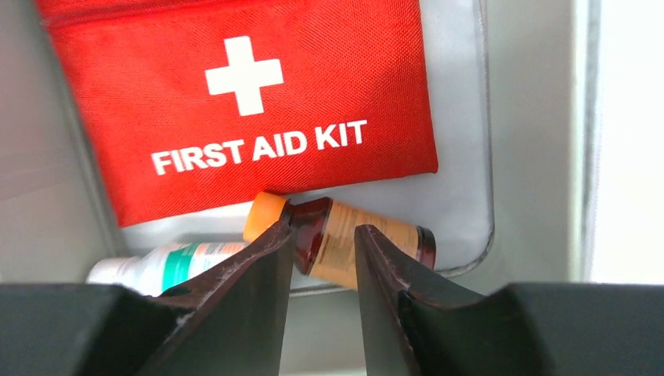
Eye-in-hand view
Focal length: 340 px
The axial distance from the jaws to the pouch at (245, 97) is 61 mm.
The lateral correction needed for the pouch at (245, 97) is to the left.
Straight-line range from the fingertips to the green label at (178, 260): 90 mm.
